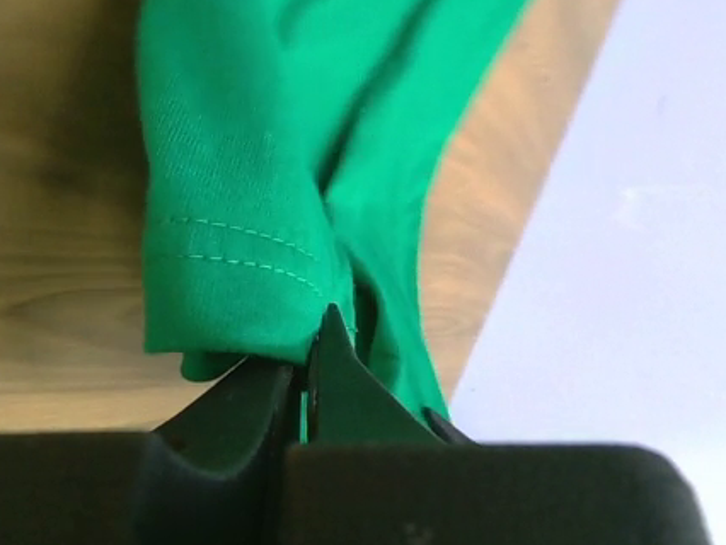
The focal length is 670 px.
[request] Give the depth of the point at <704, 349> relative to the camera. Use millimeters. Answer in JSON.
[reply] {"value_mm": 668}
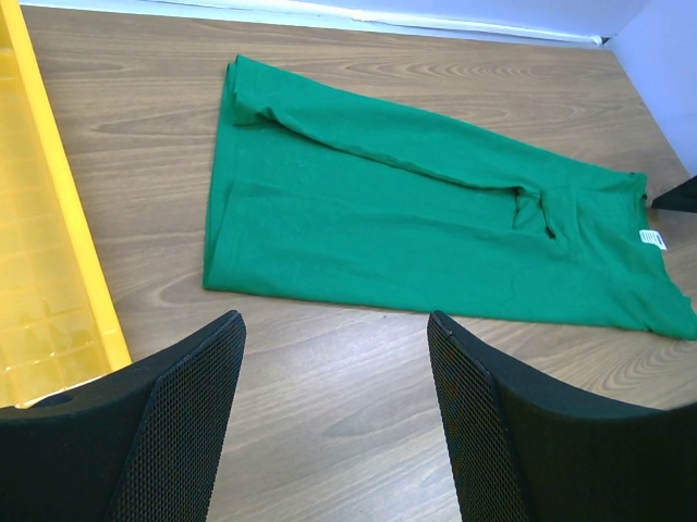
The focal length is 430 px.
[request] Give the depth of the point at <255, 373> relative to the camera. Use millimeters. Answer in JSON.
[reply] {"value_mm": 347}
